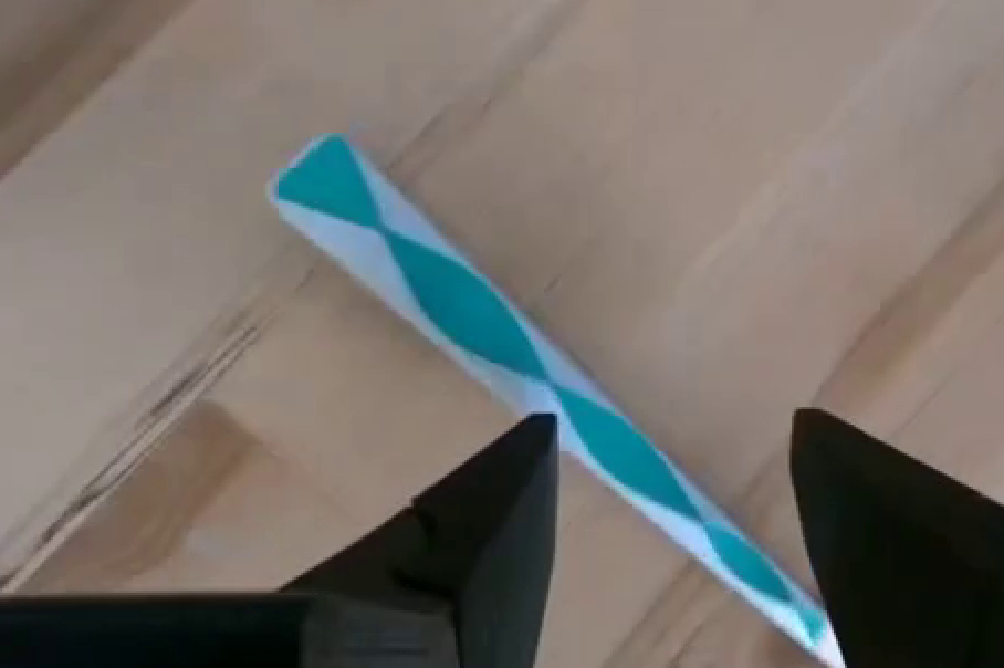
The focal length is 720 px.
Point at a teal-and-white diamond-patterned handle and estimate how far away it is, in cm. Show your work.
Position in the image: (534, 372)
Opposite edges: (296, 160), (781, 632)
Apparent size = sqrt((781 - 296)^2 + (632 - 160)^2) = 677 px
Physical size ≈ 11.7 cm
Distance = focal length * physical size / apparent size = 720 * 11.7 / 677 = 12.4 cm
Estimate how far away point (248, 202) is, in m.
0.11
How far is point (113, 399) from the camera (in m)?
0.11
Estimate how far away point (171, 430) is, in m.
0.11
